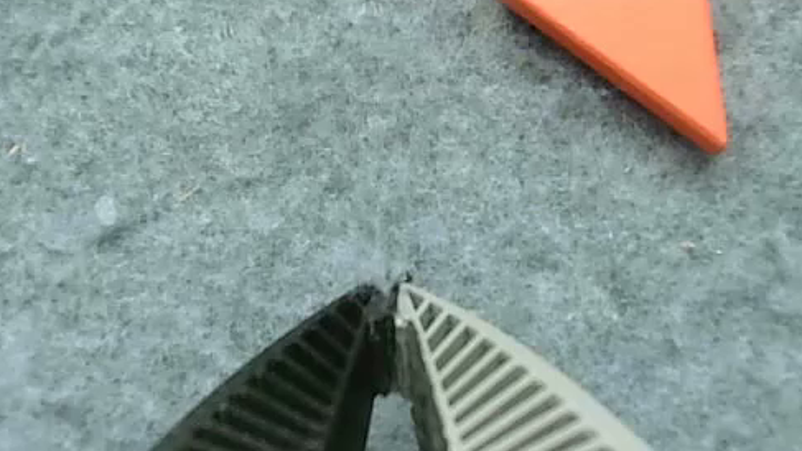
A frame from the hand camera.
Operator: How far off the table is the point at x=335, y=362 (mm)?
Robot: 30 millimetres
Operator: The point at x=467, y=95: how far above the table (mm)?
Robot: 0 millimetres
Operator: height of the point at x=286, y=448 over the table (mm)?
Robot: 46 millimetres
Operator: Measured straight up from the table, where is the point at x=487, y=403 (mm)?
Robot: 39 millimetres
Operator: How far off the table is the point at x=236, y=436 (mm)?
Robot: 47 millimetres
